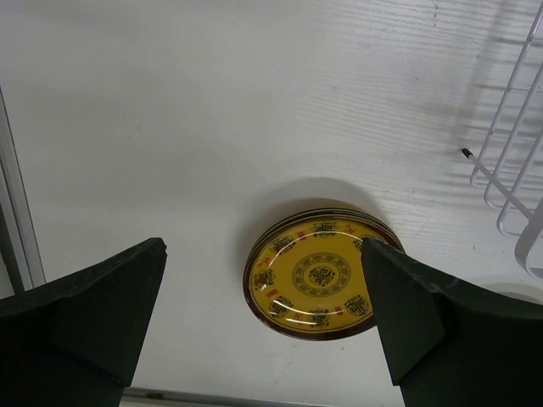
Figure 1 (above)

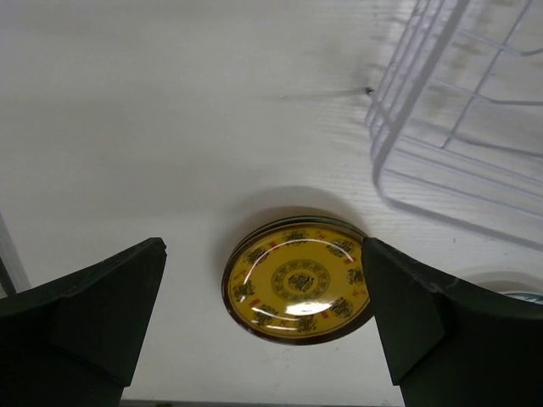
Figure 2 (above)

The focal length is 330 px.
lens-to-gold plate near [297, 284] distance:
12.4 in
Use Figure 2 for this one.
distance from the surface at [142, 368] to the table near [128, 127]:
12.1 in
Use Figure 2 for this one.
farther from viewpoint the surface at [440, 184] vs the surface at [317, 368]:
The surface at [317, 368]
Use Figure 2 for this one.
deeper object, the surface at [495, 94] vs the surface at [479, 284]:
The surface at [479, 284]
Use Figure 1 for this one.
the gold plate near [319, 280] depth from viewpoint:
12.4 in
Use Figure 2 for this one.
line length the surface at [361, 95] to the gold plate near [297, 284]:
7.0 in
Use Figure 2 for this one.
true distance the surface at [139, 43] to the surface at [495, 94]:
10.2 in
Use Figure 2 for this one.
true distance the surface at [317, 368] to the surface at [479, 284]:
8.3 in
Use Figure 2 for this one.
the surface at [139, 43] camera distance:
9.0 in
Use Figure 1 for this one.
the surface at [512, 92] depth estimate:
9.8 in
